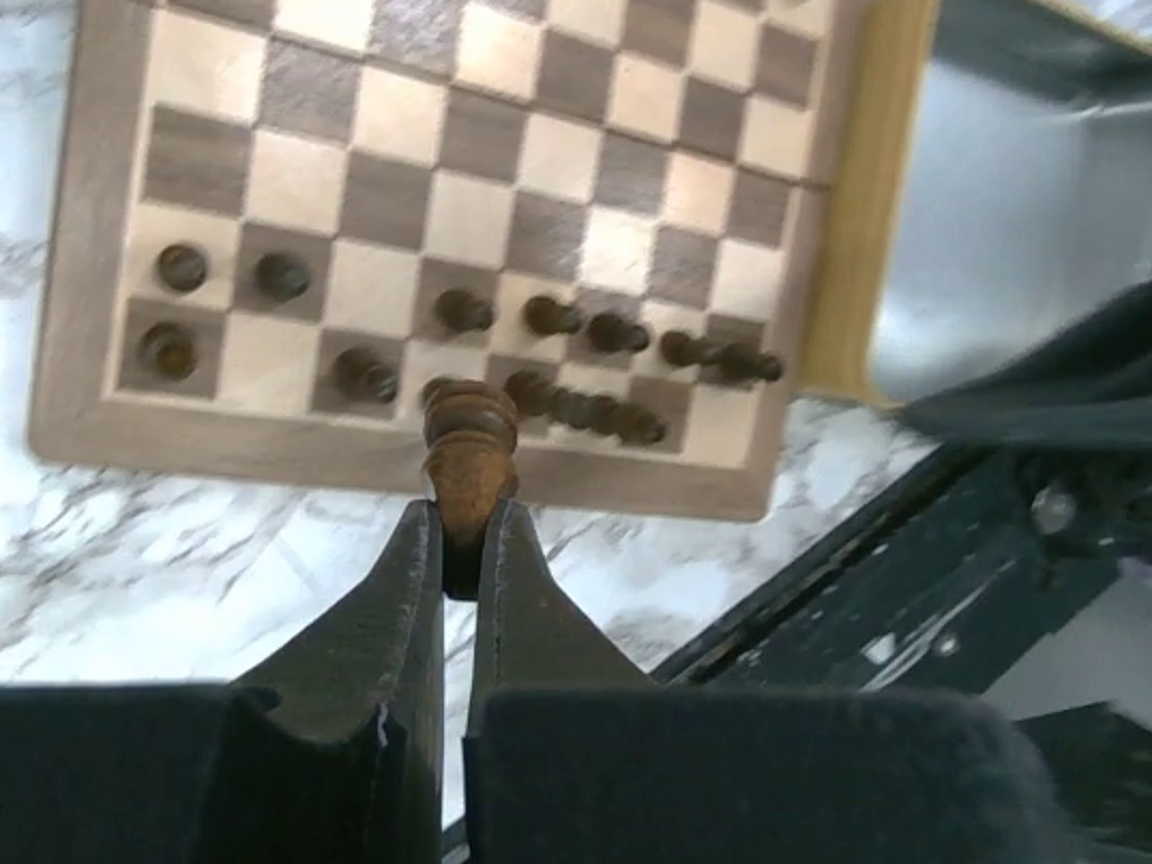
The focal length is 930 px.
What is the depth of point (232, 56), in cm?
28.8
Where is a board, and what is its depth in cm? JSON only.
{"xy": [417, 91], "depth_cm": 31.3}
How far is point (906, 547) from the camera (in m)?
0.478
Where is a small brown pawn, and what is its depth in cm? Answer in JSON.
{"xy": [365, 376], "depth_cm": 30.7}
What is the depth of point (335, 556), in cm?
35.3
